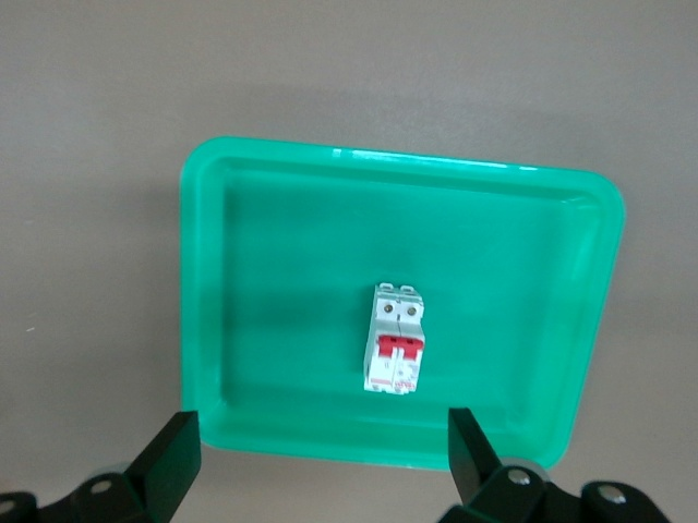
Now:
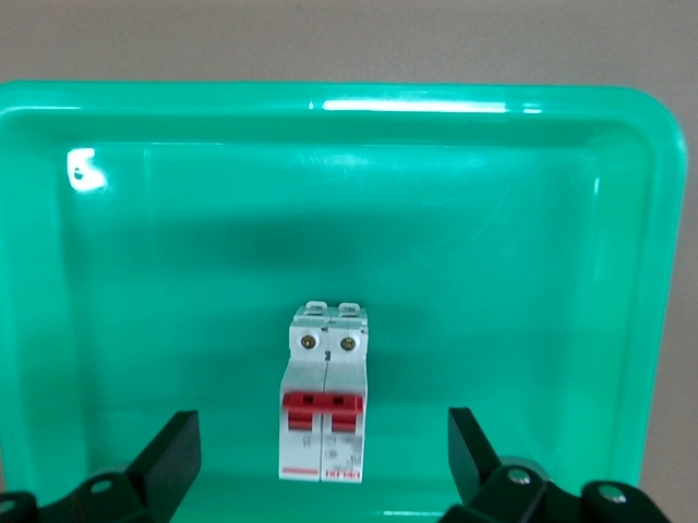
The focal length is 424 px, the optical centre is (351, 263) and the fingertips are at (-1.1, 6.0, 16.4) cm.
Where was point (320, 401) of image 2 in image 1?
[399, 342]
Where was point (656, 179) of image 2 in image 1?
[604, 227]
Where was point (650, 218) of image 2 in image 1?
[598, 250]
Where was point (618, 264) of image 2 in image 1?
[578, 276]
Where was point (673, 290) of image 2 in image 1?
[612, 294]
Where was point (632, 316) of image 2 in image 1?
[582, 308]
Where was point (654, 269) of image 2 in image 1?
[598, 281]
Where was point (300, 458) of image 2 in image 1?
[382, 373]
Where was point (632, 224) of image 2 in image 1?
[587, 253]
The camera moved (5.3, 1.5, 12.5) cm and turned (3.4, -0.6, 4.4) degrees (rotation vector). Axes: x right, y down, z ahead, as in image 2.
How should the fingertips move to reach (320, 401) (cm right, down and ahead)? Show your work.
Same point in image 1: (399, 342)
Lens distortion: small
Without the rotation = (399, 342) rotated by (-3.4, 0.6, -4.4) degrees = (411, 364)
Parallax in x = 411 - 320 = 91 px
Pixels from centre = 411 - 351 = 60 px
Depth = (focal length · move right - pixels from centre · move ahead) / parallax = (424 · 5.3 - 60 · 12.5) / 91 = (2247.2 - 750) / 91 = 1497.2 / 91 = 16.5 cm
Right of the camera = (x - centre x) · depth / focal length = (320 - 351) · 16.5 / 424 = -1.2 cm
Down from the camera = (y - centre y) · depth / focal length = (401 - 263) · 16.5 / 424 = 5.4 cm
From the fingertips = (right, down, depth) - fingertips = (-1.2, 5.4, 16.5) - (-1.1, 6.0, 16.4) = (-0.1, -0.6, 0.1) cm
Between the fingers? yes
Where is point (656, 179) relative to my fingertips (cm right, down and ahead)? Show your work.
Same point in image 1: (604, 227)
Lens distortion: small
Without the rotation = (604, 227) rotated by (-3.4, 0.6, -4.4) degrees = (606, 233)
Parallax in y = 233 - 179 = 54 px
Pixels from centre = 233 - 263 = -30 px
Depth = (focal length · move down - pixels from centre · move ahead) / parallax = (424 · 1.5 - (-30) · 12.5) / 54 = (636 - (-375)) / 54 = 1011 / 54 = 18.7 cm
Right of the camera ≈ 13.6 cm
Down from the camera ≈ -3.8 cm
From the fingertips = (right, down, depth) - fingertips = (13.6, -3.8, 18.7) - (-1.1, 6.0, 16.4) = (14.7, -9.8, 2.3) cm
Between the fingers? no
